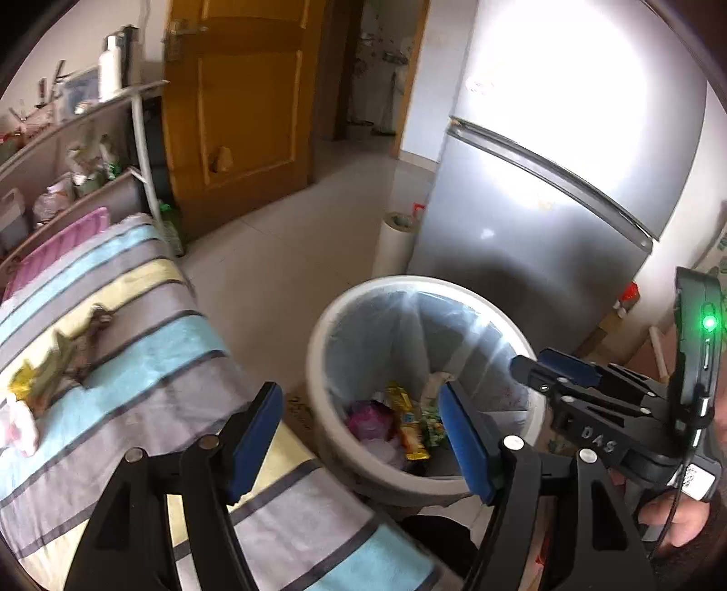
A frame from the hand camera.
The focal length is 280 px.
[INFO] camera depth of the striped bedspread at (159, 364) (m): 0.16
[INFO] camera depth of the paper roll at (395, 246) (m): 0.86
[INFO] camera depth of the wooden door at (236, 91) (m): 0.78
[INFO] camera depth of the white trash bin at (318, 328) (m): 0.26
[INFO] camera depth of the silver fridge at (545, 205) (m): 0.40
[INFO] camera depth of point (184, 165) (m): 0.82
